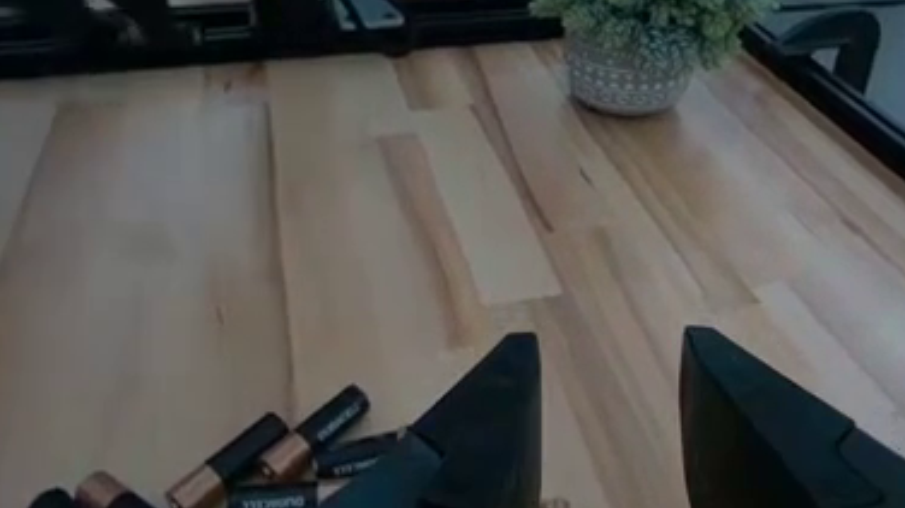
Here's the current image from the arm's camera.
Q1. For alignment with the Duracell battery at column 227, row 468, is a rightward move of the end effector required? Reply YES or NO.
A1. NO.

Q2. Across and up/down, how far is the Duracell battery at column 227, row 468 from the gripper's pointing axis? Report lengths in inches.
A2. left: 4.7 / down: 5.1

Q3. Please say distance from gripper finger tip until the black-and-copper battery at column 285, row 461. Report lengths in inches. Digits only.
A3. 8.8

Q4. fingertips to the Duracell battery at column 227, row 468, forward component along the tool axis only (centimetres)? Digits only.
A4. 14.6

